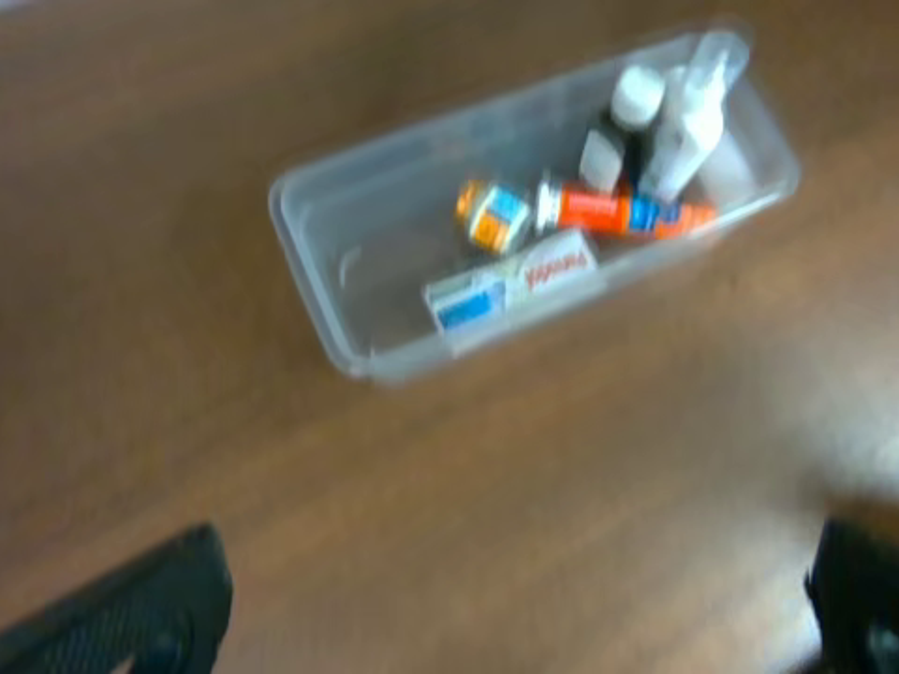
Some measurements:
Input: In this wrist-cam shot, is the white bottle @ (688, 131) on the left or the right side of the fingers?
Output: right
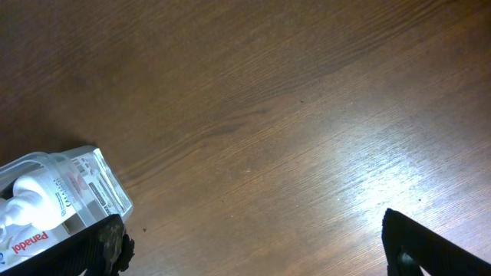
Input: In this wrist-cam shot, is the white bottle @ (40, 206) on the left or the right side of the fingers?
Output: left
